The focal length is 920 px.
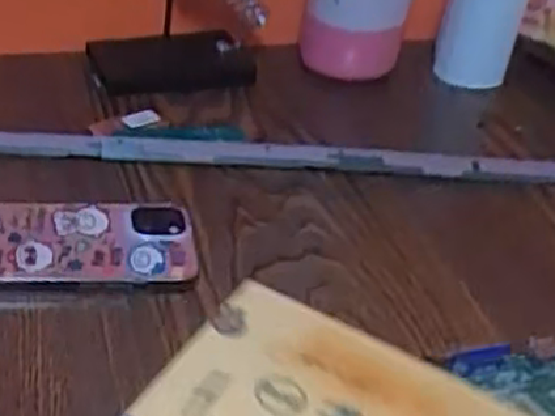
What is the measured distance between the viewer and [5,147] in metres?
0.596

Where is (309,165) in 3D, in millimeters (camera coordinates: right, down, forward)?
(17, -26, 586)

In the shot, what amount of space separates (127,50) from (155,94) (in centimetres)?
6.9

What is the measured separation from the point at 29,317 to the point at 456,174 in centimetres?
27.3

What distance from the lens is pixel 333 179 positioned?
0.575 meters

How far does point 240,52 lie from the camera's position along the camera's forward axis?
0.700 m

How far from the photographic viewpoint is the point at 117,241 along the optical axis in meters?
0.502

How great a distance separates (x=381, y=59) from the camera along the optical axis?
2.230ft

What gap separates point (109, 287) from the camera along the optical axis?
0.480 meters

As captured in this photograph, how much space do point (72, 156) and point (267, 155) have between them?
0.126 metres

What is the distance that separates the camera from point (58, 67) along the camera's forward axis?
694 millimetres

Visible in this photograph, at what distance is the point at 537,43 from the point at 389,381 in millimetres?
477

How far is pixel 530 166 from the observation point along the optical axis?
1.975 ft

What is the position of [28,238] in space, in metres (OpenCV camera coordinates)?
(-0.139, 0.017, 0.502)

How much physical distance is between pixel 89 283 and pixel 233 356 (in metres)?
0.233

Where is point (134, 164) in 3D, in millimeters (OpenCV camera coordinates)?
(-93, -29, 595)

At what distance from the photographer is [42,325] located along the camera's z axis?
1.582ft
